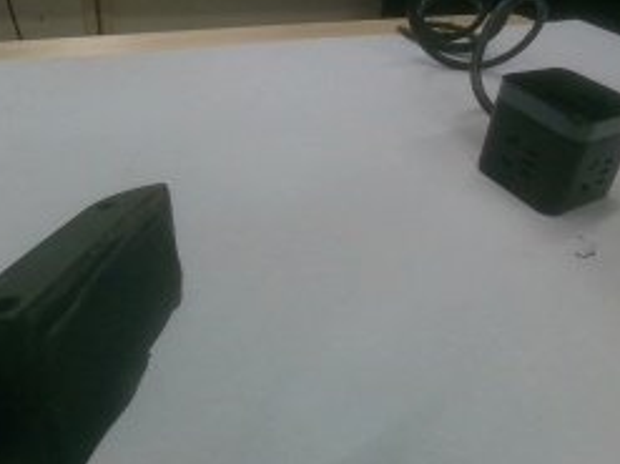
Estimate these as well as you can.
- The black cube power socket located at (x=566, y=121) width, in millimeters?
= 71
- distance camera the black cube power socket located at (x=566, y=121)
(in millimeters)
= 262
